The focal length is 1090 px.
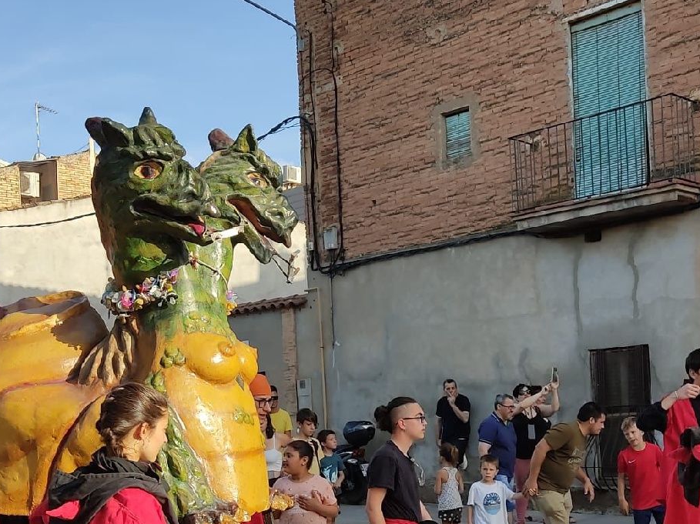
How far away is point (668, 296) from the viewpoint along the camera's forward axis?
43.4 feet

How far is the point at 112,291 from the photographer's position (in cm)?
490

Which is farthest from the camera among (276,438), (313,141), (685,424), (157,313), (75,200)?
(75,200)

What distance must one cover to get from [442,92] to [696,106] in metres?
4.14

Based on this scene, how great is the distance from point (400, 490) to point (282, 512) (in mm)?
1242

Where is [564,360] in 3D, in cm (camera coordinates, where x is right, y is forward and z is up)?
(283, 1432, -130)

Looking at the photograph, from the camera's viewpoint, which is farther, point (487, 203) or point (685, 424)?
point (487, 203)

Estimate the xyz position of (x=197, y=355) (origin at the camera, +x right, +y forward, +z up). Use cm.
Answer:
(-64, 458, -39)

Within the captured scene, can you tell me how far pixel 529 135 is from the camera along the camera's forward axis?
14.9 meters

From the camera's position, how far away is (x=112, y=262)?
4.92 meters

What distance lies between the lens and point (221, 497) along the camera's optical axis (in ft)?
14.4

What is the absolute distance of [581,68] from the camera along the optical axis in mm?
14475

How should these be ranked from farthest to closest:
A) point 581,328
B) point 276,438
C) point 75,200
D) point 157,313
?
1. point 75,200
2. point 581,328
3. point 276,438
4. point 157,313

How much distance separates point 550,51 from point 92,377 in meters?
11.2

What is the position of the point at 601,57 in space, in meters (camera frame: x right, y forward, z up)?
(3.23, 14.25, 2.62)

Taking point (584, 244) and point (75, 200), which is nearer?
point (584, 244)

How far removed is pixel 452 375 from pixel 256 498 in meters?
11.3

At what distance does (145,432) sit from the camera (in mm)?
3423

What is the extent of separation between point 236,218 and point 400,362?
11.8 meters

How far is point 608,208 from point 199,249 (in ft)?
30.8

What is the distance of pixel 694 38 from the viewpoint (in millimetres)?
13190

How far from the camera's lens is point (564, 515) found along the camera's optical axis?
893 centimetres

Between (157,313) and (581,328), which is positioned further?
(581,328)
